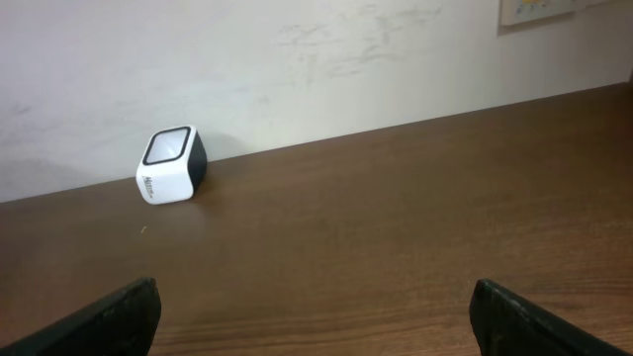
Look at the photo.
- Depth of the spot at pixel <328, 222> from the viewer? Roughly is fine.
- 40 cm
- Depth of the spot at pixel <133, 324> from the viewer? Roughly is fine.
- 8 cm
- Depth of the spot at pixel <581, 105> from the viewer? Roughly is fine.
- 54 cm
